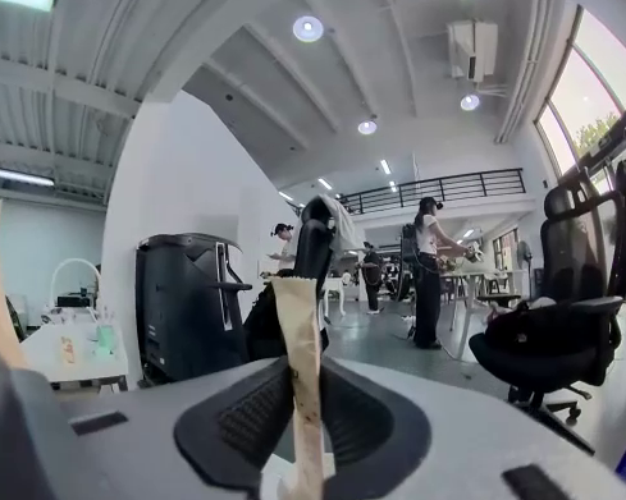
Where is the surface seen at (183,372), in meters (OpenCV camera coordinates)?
(-0.761, 0.716, 0.874)

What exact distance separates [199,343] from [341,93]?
6487 millimetres

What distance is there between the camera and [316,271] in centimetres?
97.6

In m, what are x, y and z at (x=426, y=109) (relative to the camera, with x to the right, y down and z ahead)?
(3.265, -4.071, 4.469)

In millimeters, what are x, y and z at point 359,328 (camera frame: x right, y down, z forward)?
(723, 1206, 2817)

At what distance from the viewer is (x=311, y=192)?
7.931 metres

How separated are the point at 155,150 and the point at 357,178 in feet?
22.207

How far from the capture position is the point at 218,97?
4.258 m

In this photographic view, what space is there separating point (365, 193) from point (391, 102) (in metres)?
2.873

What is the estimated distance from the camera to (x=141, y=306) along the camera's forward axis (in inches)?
41.43

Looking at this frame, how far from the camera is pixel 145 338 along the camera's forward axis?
98.2 centimetres

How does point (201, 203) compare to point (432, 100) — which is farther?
point (432, 100)

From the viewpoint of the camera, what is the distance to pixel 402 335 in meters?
2.209

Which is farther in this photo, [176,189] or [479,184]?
[479,184]

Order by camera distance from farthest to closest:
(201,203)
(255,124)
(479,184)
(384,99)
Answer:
(255,124) > (384,99) > (479,184) > (201,203)

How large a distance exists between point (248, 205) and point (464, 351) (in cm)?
268.5

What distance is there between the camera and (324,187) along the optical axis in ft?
25.130

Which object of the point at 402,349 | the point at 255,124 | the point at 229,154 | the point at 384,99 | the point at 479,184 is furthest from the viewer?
the point at 255,124

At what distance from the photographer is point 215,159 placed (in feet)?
8.704

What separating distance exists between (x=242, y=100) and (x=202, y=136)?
322.0cm

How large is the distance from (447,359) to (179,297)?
82.47 inches

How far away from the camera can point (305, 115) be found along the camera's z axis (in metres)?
5.443

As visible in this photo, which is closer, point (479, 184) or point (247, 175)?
point (247, 175)
